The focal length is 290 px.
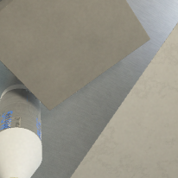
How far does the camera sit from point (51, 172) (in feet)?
1.839

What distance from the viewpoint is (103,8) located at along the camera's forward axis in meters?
0.337

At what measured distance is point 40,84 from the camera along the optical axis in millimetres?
371

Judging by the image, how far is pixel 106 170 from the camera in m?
1.710

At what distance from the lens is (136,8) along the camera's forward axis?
1.412ft

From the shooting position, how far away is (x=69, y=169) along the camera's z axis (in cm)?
56.4
